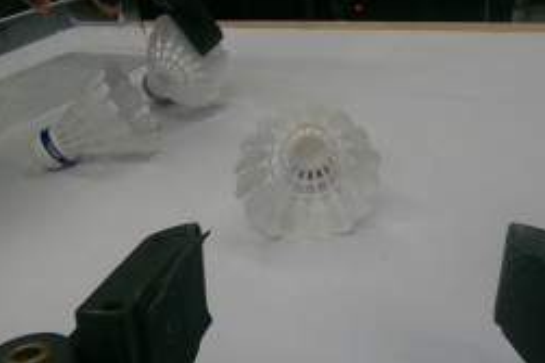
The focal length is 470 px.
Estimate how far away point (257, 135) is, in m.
0.207
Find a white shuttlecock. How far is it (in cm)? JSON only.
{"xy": [307, 170], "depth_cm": 22.4}
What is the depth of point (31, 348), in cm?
6.9
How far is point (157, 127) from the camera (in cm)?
31.6
